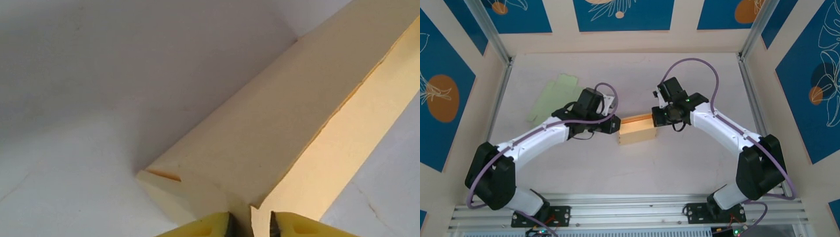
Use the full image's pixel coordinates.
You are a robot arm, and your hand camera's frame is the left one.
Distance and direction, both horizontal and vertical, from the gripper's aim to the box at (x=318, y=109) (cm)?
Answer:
right: 2.0 cm / up: 2.3 cm
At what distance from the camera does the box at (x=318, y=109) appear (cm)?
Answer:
about 10.6 cm
